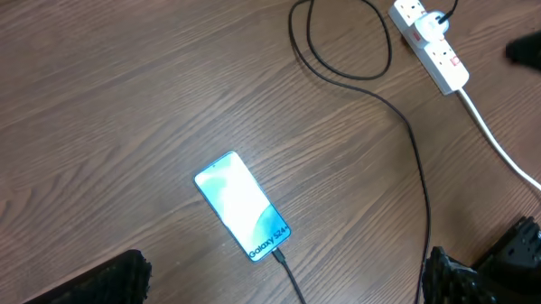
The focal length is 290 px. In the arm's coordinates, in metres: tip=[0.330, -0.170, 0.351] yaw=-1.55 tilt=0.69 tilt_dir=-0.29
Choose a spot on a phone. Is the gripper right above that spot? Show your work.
Phone: pixel (228, 185)
Going straight down, the gripper lands at: (228, 230)
Offset right in the image ≈ -0.005 m
Offset up in the image ≈ 0.066 m
Image right, in the arm's axes = (cos(yaw), sin(yaw)) = (cos(-1.55), sin(-1.55)) = (0.021, -1.000)
Image up, in the arm's axes = (-sin(yaw), cos(yaw)) = (1.000, 0.021)
Move = offset right × image right + offset up × image up = -0.005 × (0.021, -1.000) + 0.066 × (1.000, 0.021) = (0.066, 0.006) m
Goal = tip + move = (0.330, -0.170) + (0.066, 0.006) = (0.396, -0.164) m
Distance to move = √(0.066² + 0.006²) = 0.066 m
Lined up (within 0.02 m)? 0.066 ≥ 0.02, so no
